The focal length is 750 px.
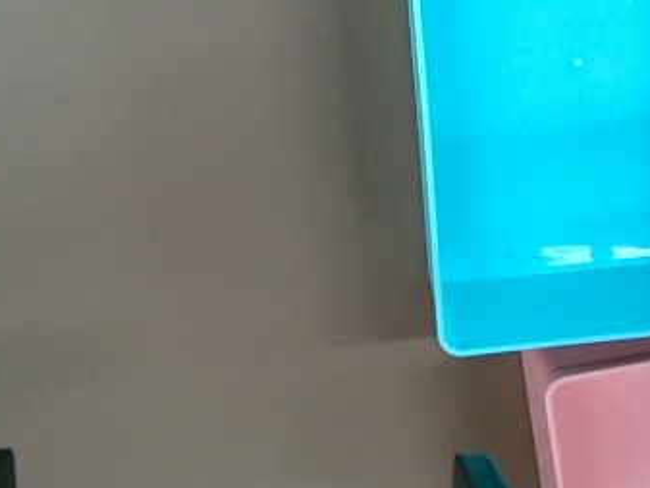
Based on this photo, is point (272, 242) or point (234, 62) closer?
point (234, 62)

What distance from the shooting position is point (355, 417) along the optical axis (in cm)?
58.3

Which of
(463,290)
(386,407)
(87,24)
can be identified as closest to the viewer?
(87,24)

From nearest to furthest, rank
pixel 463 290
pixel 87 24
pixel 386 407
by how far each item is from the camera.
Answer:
pixel 87 24
pixel 463 290
pixel 386 407

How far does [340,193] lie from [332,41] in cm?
10.7

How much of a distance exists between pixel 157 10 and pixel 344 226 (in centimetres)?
20.0

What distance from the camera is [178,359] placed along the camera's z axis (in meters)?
0.568

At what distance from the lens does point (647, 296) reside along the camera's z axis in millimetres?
503

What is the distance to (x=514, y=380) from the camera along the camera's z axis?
577mm

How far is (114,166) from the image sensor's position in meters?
0.527

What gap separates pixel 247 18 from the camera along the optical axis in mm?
501

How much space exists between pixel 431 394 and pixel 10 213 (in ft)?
1.120

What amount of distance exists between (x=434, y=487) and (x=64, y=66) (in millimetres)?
423

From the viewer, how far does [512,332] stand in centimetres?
47.0

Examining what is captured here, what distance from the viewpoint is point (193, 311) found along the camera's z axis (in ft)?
1.831

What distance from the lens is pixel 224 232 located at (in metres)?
0.542

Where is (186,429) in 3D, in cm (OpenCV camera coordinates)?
(-10.8, 14.3, 58.4)

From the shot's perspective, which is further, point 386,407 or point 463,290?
point 386,407

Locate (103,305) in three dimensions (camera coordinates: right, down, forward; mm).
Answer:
(-166, 46, 556)

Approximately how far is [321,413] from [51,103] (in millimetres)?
305

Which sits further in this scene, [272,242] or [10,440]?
[10,440]

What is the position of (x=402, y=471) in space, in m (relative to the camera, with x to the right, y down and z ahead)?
(0.060, 0.177, 0.596)

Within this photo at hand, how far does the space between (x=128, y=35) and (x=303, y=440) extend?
330 mm
